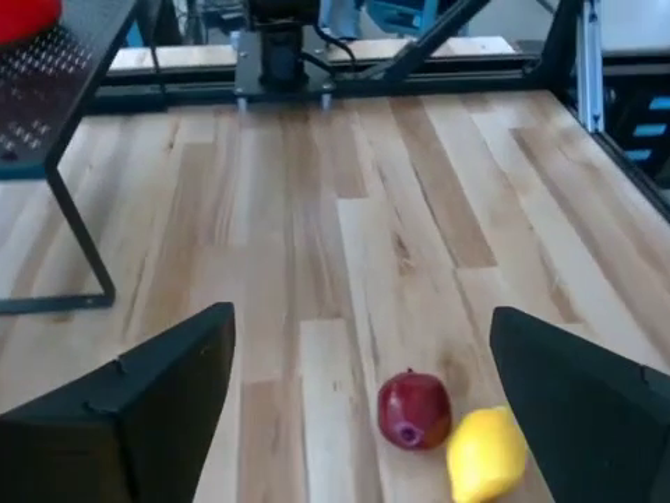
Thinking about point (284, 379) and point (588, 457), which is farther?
point (284, 379)

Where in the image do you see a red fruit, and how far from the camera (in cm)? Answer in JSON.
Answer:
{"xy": [412, 410], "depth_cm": 26.5}

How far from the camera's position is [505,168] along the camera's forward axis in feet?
1.649

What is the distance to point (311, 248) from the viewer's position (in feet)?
1.353

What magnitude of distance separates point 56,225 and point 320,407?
0.313m

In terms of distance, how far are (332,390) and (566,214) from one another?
0.982 feet

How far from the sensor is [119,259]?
0.398 metres

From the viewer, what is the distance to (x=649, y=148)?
69.5 cm

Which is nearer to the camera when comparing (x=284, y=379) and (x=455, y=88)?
(x=284, y=379)

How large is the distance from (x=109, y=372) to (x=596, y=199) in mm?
506

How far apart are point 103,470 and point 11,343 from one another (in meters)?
0.360

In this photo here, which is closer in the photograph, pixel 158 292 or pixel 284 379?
pixel 284 379

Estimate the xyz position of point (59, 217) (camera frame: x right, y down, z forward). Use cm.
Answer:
(-27.0, -3.3, 43.5)

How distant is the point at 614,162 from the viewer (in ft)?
1.693

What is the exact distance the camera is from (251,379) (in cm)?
32.1

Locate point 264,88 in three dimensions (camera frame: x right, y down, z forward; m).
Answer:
(-0.090, -0.207, 0.576)

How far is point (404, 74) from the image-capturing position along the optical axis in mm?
591

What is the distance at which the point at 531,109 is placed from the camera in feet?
1.956
